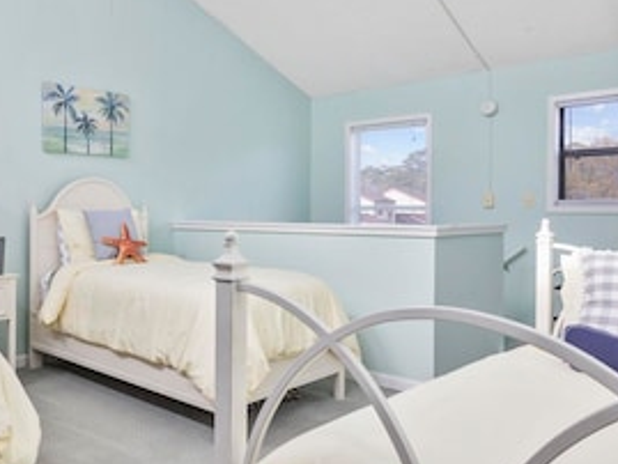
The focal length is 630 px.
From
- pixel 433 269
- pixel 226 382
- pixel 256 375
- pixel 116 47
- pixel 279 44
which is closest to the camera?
pixel 226 382

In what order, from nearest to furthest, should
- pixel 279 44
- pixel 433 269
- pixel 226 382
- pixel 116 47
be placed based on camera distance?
pixel 226 382 → pixel 433 269 → pixel 116 47 → pixel 279 44

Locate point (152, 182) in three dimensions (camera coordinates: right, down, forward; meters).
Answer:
(-1.21, -0.38, 4.66)

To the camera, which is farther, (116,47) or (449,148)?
(449,148)

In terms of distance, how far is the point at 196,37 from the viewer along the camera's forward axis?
4.96 m

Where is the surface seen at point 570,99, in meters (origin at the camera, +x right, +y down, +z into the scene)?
(1.84, -0.97, 4.96)

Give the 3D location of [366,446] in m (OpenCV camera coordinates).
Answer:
(0.09, 0.39, 1.21)

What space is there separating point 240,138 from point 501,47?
2121mm

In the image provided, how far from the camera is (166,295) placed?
3.09 meters

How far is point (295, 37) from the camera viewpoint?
5.21 m

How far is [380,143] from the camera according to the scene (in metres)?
5.91

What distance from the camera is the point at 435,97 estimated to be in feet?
18.0

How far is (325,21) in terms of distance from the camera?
494 centimetres

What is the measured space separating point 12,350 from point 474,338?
275cm

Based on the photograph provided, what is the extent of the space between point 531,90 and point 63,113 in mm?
3473

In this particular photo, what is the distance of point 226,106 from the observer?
5.24 metres

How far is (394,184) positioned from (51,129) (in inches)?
122

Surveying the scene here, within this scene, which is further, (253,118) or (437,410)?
(253,118)

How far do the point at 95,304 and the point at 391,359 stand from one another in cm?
171

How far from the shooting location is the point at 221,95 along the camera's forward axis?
17.0ft

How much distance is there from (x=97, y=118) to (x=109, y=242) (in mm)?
936

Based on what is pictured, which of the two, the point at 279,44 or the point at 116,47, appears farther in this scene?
the point at 279,44

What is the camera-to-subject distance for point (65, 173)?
13.4 feet
